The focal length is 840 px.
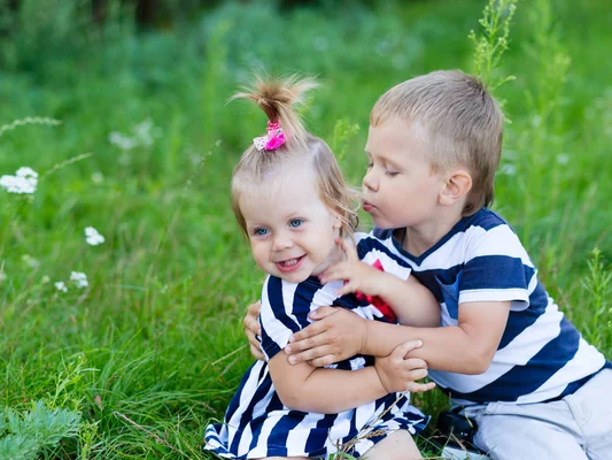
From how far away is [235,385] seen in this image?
2.64 meters

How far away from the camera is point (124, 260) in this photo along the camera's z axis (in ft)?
11.3

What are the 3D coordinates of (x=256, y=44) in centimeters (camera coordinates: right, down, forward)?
(-40, -151, 681)

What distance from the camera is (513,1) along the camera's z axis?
8.45 feet

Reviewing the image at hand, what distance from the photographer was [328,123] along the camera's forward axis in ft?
17.2

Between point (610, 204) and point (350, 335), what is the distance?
2.26 m

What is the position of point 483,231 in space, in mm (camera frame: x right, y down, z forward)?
(481, 5, 2258)

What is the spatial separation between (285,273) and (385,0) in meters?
7.23

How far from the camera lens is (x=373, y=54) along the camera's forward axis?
6999 millimetres

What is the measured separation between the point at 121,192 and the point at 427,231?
2176 mm

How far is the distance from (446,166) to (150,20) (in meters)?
6.18

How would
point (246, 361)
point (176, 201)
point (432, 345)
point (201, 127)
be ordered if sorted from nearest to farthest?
1. point (432, 345)
2. point (246, 361)
3. point (176, 201)
4. point (201, 127)

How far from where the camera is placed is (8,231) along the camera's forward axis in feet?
10.5

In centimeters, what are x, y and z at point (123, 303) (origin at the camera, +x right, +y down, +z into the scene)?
(-67, 27, 307)

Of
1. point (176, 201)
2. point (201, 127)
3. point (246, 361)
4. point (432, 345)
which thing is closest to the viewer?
point (432, 345)

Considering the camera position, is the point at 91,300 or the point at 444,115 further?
the point at 91,300

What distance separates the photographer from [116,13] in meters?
6.42

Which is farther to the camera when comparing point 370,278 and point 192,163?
point 192,163

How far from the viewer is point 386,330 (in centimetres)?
219

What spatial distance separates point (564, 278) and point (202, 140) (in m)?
2.48

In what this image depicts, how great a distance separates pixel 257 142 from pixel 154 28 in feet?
19.3

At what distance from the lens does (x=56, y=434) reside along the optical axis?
6.64 ft

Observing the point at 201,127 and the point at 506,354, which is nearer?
the point at 506,354
